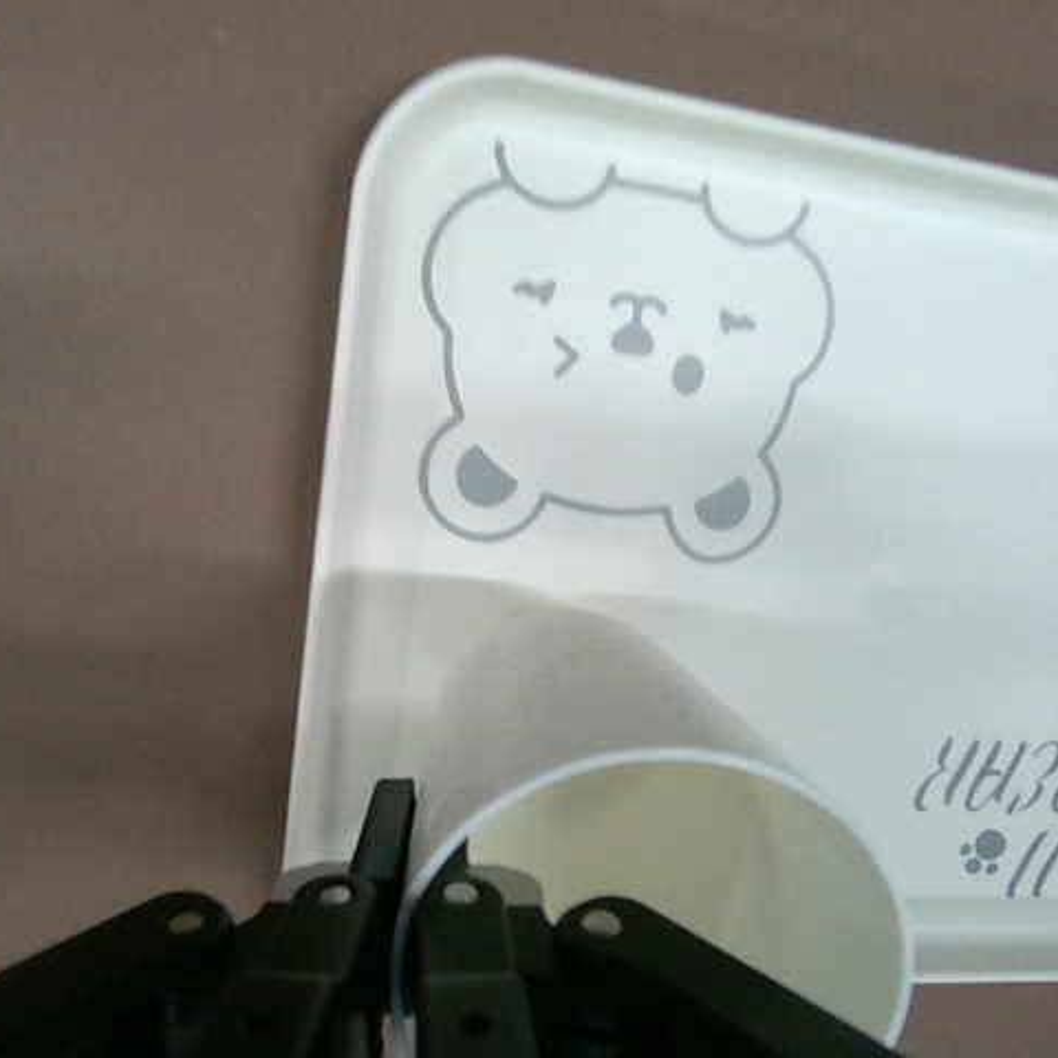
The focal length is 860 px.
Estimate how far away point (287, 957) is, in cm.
10.3
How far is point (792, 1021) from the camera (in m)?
0.093
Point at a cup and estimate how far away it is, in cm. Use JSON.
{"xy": [585, 765], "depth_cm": 11.9}
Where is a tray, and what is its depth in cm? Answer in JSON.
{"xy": [796, 397], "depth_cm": 21.4}
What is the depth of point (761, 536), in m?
0.220
